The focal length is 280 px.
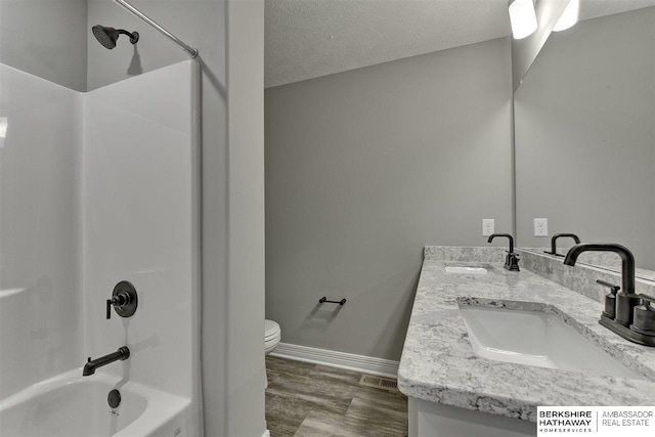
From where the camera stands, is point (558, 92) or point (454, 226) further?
point (454, 226)

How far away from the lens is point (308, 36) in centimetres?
196

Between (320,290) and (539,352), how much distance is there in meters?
1.69

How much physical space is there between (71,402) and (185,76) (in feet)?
4.74

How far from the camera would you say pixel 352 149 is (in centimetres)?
230

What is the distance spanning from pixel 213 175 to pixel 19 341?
3.40 ft

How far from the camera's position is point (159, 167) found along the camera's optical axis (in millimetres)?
1105

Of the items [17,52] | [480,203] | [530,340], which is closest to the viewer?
[530,340]

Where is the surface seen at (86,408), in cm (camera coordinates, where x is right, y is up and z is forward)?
(-104, -82, 119)

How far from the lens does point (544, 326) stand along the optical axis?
3.01 feet

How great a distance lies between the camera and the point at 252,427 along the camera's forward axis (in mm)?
1213

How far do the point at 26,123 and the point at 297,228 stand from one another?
1724mm

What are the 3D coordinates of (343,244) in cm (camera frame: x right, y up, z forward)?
(13, -22, 233)

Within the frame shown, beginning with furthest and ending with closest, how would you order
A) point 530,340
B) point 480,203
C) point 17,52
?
point 480,203 → point 17,52 → point 530,340

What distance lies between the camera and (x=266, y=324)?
195cm

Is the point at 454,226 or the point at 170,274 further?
the point at 454,226

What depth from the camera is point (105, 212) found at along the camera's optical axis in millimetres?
1242

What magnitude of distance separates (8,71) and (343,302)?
223 centimetres

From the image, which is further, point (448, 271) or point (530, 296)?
point (448, 271)

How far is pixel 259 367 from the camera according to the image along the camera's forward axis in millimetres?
1247

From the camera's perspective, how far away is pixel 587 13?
1.03m

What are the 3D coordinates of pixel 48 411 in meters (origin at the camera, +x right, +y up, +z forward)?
(-1.13, -0.78, 1.12)

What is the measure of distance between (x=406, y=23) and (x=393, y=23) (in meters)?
0.09
